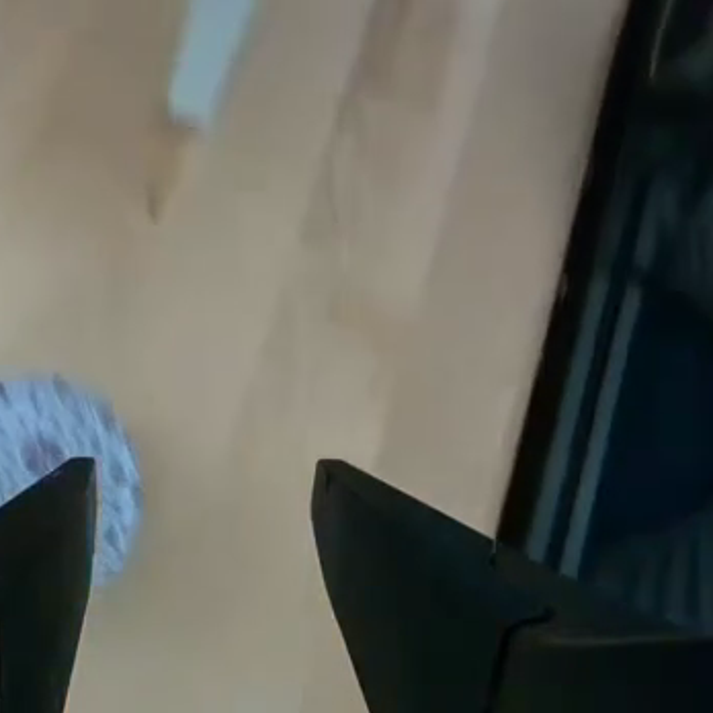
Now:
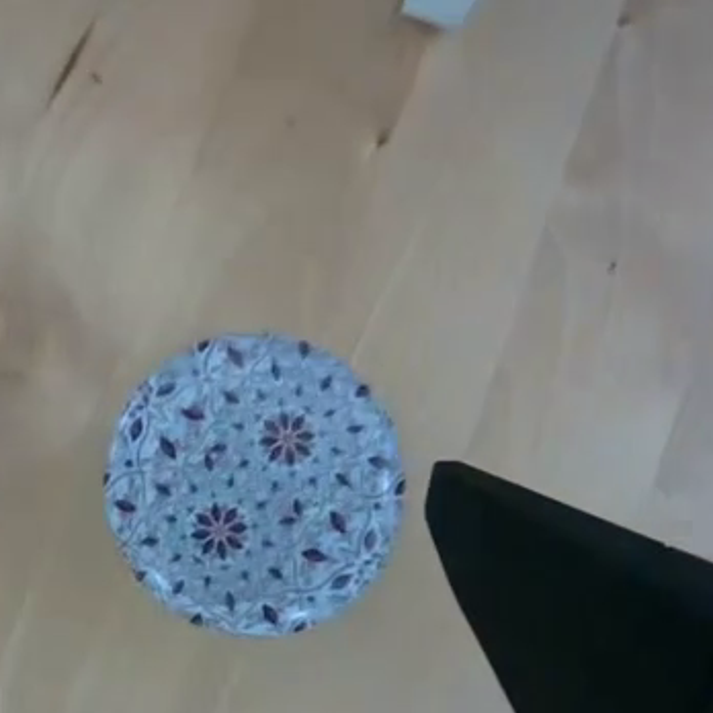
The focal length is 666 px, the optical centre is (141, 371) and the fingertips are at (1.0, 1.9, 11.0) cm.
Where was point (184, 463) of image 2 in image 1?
out of view
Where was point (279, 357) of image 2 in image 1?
[40, 396]
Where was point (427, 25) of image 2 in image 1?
[190, 128]
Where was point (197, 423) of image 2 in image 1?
out of view
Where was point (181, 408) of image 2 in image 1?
out of view
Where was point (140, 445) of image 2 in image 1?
out of view
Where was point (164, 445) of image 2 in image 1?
out of view
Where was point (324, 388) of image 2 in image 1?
[76, 421]
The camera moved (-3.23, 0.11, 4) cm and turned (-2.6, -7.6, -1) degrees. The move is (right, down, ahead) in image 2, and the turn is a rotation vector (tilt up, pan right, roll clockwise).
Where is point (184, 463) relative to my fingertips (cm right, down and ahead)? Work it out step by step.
Match in image 1: out of view, so can't triangulate
Depth ~ 13.6 cm
Right of the camera = (x - centre x) * depth / focal length = (184 - 141) * 13.6 / 666 = 0.9 cm
Down from the camera = (y - centre y) * depth / focal length = (463 - 371) * 13.6 / 666 = 1.9 cm
From the fingertips = (right, down, depth) - fingertips = (0.9, 1.9, 13.6) - (1.0, 1.9, 11.0) = (-0.1, 0.0, 2.6) cm
Would the fingertips close on that exact spot? no
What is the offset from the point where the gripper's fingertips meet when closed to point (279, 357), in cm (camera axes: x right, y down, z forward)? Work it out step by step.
Match in image 1: (40, 396)
Lens distortion: small
Corrected for the turn = (40, 396) rotated by (2.6, 7.6, 1) degrees = (129, 365)
Parallax in x = 129 - 279 = -150 px
Pixels from centre = 129 - 141 = -12 px
Depth = (focal length * move right - pixels from centre * move ahead) / parallax = (666 * (-3.23) - (-12) * 4) / (-150) = (-2151.18 - (-48)) / (-150) = -2103.18 / (-150) = 14.0 cm
Right of the camera = (x - centre x) * depth / focal length = (279 - 141) * 14.0 / 666 = 2.9 cm
Down from the camera = (y - centre y) * depth / focal length = (357 - 371) * 14.0 / 666 = -0.3 cm
From the fingertips = (right, down, depth) - fingertips = (2.9, -0.3, 14.0) - (1.0, 1.9, 11.0) = (1.9, -2.2, 3.0) cm
Would the fingertips close on that exact spot? no
